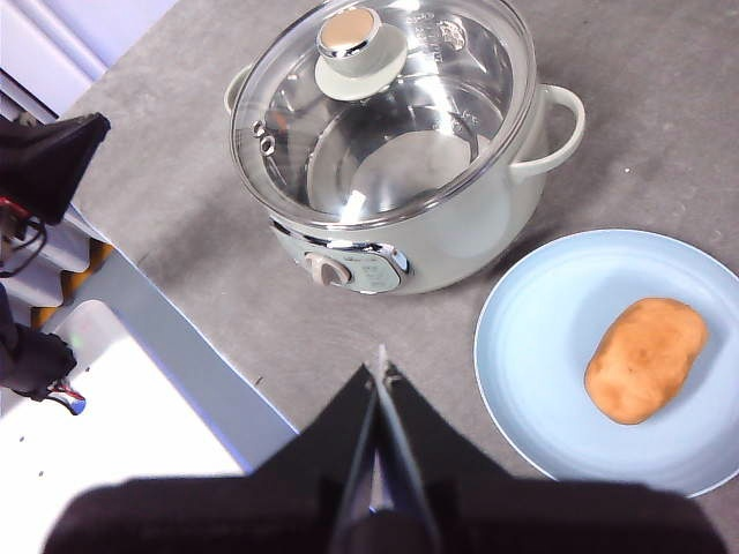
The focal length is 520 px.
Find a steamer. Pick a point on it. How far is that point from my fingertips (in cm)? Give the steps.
Where the fingertips would meet: pixel (378, 375), depth ≈ 13.4 cm
Steamer: pixel (485, 219), depth ≈ 38.0 cm
Forward = object depth - fingertip depth = 38.0 - 13.4 = 24.6 cm
Right of the fingertips ≈ 7.8 cm
Down from the fingertips ≈ -6.7 cm
Distance = sqrt(forward^2 + right^2 + down^2) = sqrt(24.6^2 + 7.8^2 + (-6.7)^2) = 26.7 cm
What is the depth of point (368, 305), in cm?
47.7
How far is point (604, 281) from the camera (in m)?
0.414
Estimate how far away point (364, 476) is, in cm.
10.3
